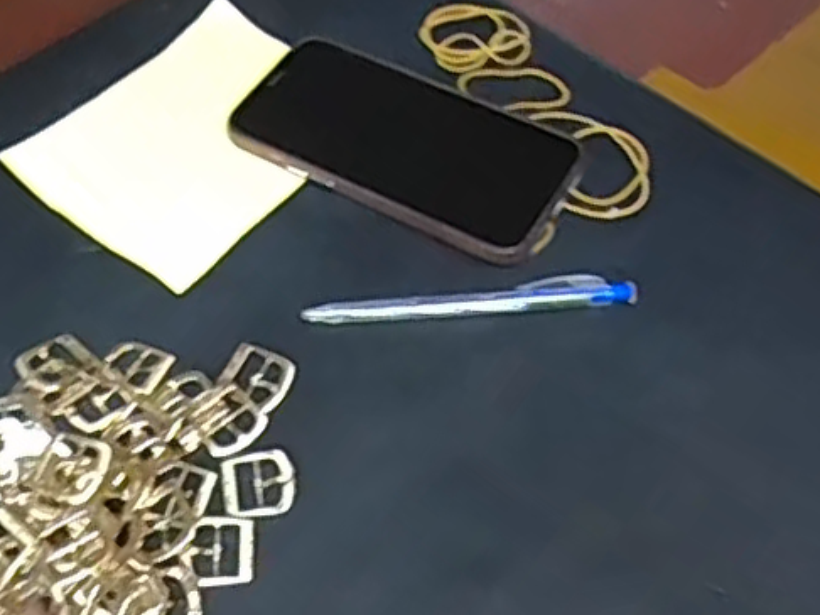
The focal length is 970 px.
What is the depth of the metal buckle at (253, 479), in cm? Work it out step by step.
Edge pixels: (221, 483), (296, 483)
True span across the line of sight ≈ 2.9 cm
Span in pixels = 296 − 221 = 75 px
Distance = focal length × true span ÷ span in pixels = 970 × 2.9 ÷ 75 = 37.5 cm
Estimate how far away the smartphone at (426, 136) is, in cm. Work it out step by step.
Edge pixels: (256, 87), (558, 210)
True span across the line of sight ≈ 15.6 cm
Span in pixels = √((558 − 256)² + (210 − 87)²) = 326 px
Distance = focal length × true span ÷ span in pixels = 970 × 15.6 ÷ 326 = 46.4 cm
